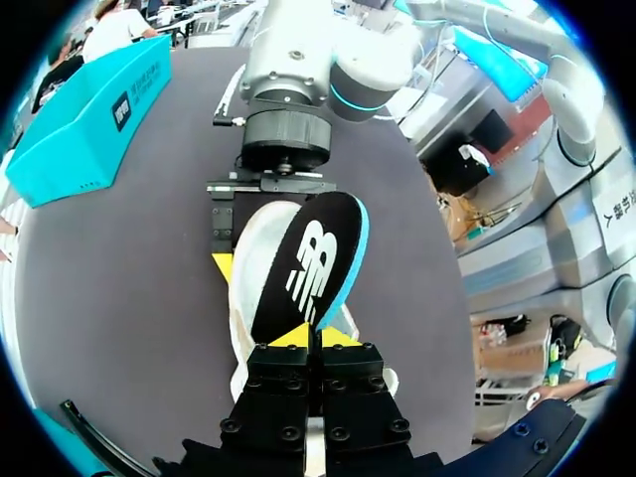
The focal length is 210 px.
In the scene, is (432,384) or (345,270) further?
(432,384)

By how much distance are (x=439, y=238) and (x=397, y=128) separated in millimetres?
339

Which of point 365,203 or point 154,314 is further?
point 365,203

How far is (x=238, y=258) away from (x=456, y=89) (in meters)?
1.965

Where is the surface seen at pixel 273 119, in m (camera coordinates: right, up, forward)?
(-0.027, 0.079, 0.117)

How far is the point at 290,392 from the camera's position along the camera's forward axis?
0.062 m

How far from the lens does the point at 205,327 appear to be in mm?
198

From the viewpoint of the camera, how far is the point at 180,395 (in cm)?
15.3

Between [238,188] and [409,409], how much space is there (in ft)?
1.283

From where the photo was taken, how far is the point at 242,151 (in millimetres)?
131

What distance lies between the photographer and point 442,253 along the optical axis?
0.375 m

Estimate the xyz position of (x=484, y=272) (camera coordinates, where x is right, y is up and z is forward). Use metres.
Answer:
(0.555, -0.097, 0.526)

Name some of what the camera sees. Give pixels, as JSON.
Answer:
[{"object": "insole", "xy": [309, 263]}]

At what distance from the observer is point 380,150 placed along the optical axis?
0.424 metres

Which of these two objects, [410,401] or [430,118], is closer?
[410,401]

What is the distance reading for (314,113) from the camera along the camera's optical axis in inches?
4.90

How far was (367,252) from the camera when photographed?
0.308m

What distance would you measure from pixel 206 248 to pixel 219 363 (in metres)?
0.136
